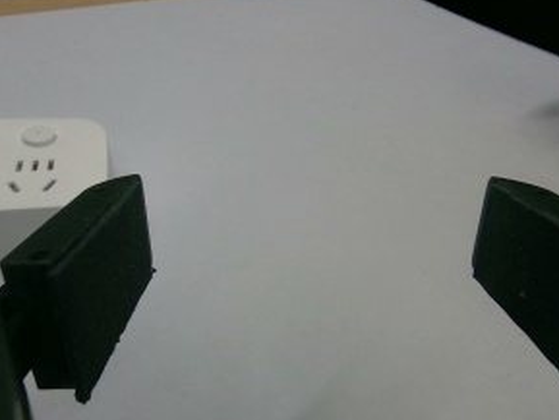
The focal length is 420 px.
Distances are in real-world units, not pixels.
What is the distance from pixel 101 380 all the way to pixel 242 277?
0.244 ft

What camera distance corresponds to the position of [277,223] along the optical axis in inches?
9.17

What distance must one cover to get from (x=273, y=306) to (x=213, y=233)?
5.3 centimetres

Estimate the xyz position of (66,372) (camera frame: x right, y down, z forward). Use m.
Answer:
(-0.037, 0.028, 0.071)

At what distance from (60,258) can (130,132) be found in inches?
8.56

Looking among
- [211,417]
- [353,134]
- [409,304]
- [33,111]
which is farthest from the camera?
[353,134]

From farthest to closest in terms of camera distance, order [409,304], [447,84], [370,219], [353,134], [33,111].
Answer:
[447,84] > [353,134] > [33,111] > [370,219] > [409,304]

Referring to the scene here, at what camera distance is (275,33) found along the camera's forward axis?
0.441m

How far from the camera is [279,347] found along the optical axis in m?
0.178

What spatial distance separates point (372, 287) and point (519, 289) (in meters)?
0.127

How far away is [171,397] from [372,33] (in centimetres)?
46.2

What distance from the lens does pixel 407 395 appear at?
0.171 metres

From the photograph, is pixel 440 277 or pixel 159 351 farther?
pixel 440 277

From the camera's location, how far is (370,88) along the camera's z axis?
0.384 meters

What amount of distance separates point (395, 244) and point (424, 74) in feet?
0.861

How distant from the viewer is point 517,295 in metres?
0.087

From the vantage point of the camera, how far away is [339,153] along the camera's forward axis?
0.295m

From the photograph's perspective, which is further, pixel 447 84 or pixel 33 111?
pixel 447 84

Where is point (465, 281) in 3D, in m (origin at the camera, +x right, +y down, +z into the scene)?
(0.101, 0.039, 0.225)

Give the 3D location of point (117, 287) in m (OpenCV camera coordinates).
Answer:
(-0.033, 0.016, 0.085)

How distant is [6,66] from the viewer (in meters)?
0.302

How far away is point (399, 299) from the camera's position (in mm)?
209

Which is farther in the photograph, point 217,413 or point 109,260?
point 217,413
